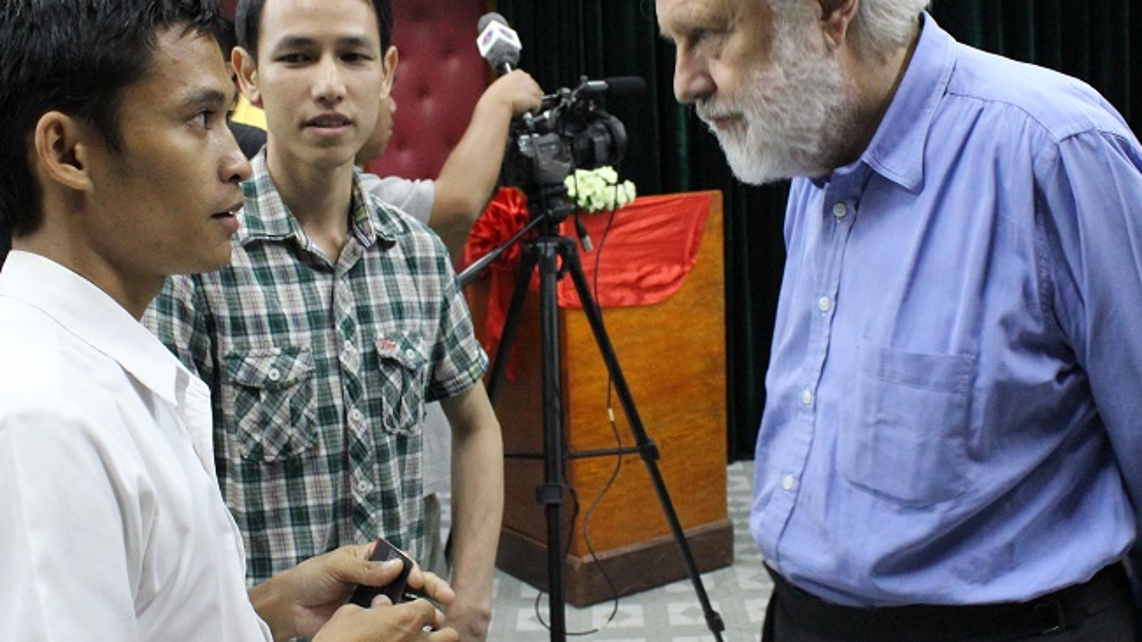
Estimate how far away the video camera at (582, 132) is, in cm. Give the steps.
Opposite edges: (509, 134), (645, 88)
True size: about 28.1 cm
Size in pixels = sqrt((645 - 509)^2 + (134 - 88)^2) = 144 px
Focal length: about 1280 px
Distance from the camera = focal length * true size / size in pixels = 1280 * 28.1 / 144 = 249.8 cm
